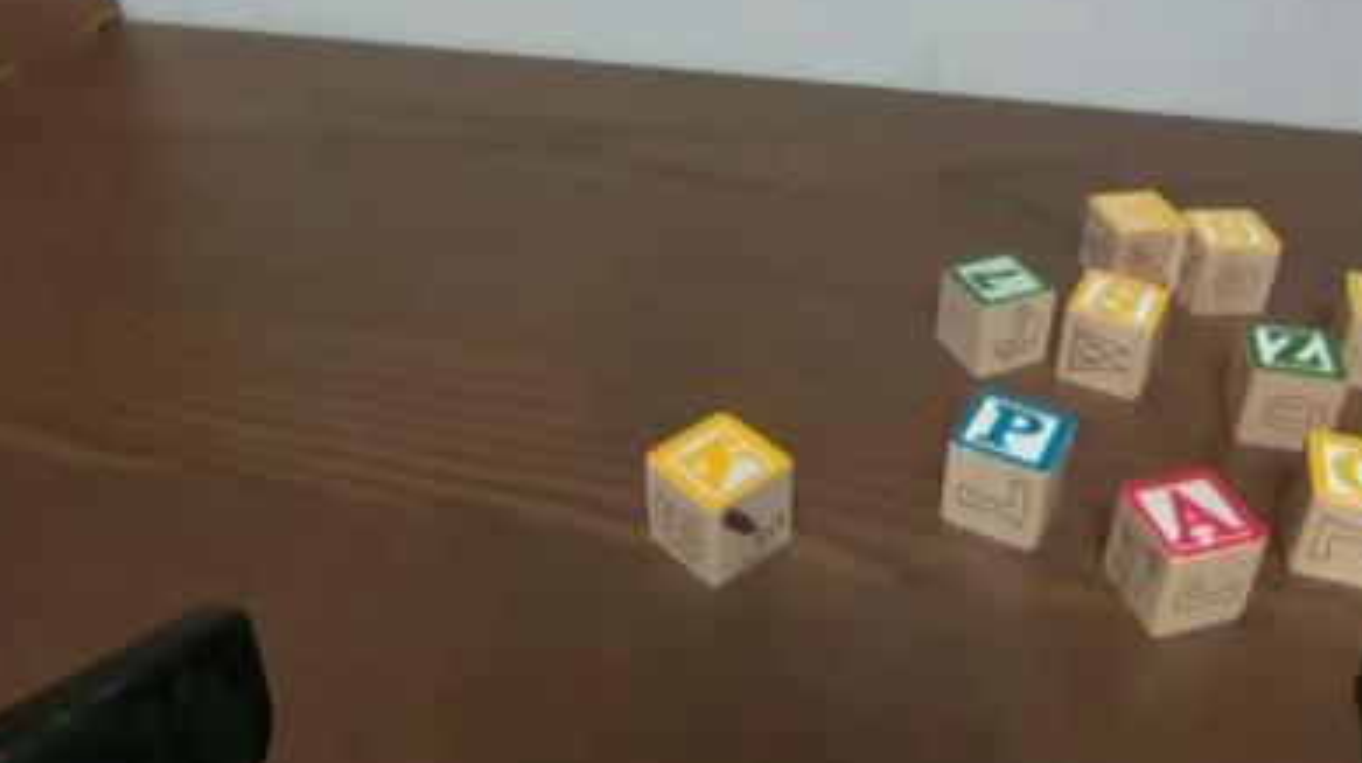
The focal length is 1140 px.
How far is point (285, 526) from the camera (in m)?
0.330
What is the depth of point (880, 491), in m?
0.350
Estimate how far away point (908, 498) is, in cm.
34.8
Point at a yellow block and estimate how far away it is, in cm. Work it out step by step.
Position in the image: (719, 495)
Endpoints: (653, 541), (787, 451)
Size in the image = √((787 - 653)² + (541 - 451)²) = 161 px
Physical size ≈ 4.7 cm
Distance from the camera = focal length × physical size / size in the image = 1140 × 4.7 / 161 = 33.3 cm
